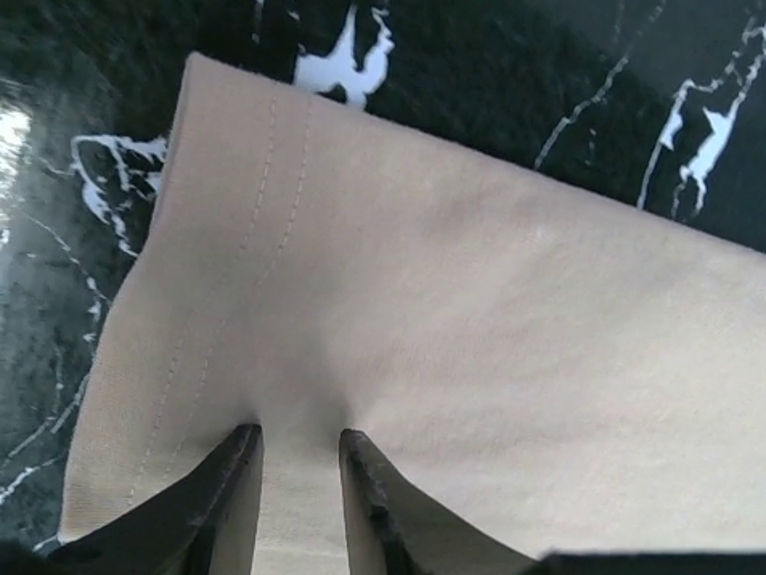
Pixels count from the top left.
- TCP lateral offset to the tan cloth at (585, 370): Right 0.075 m
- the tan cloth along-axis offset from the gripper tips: 0.022 m
